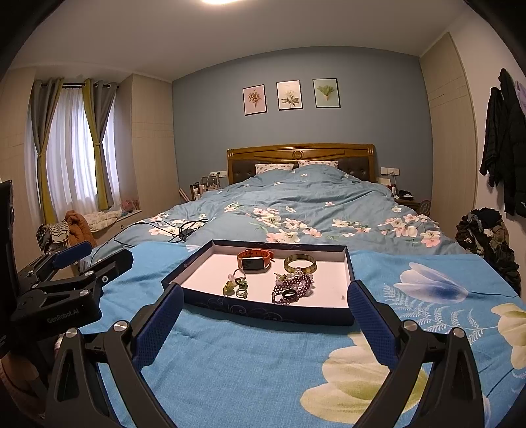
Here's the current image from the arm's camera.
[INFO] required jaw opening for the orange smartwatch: 0.062 metres.
